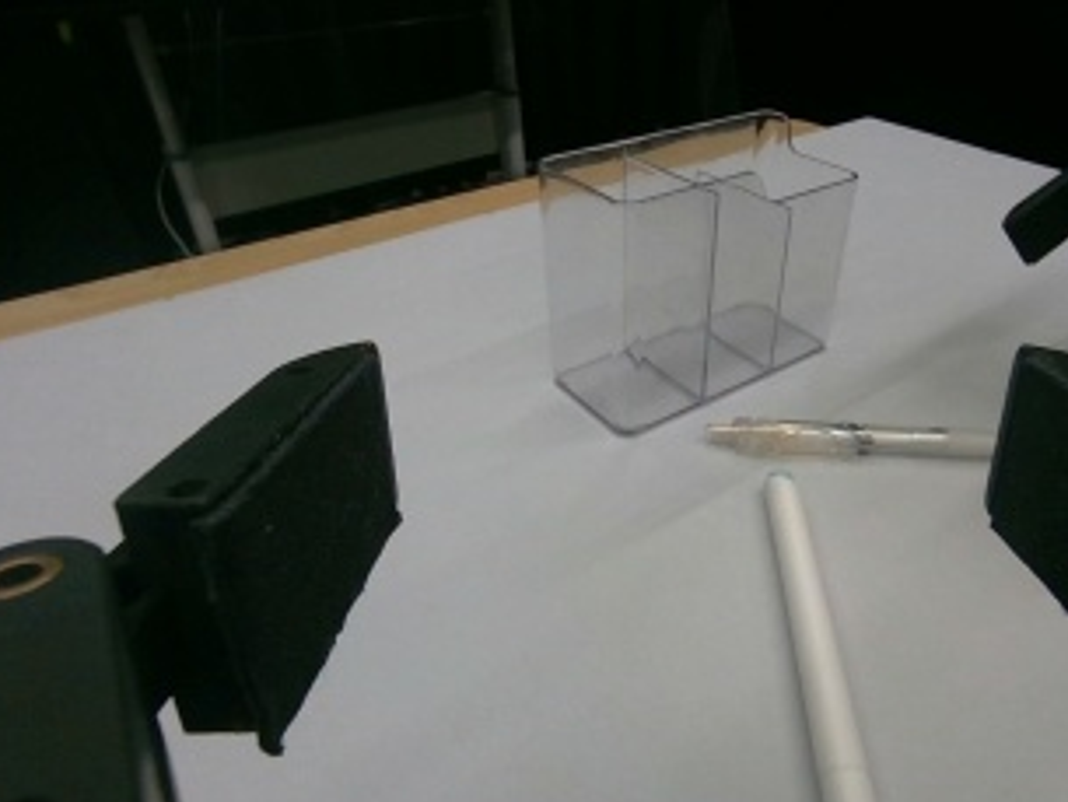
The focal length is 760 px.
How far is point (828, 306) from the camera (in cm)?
36.0
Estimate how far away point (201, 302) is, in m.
0.42
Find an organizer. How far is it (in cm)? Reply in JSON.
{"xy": [691, 215], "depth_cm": 27.7}
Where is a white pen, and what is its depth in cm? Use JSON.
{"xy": [754, 436], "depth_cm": 31.2}
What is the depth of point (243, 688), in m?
0.07
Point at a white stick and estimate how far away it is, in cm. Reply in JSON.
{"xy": [842, 761], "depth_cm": 19.2}
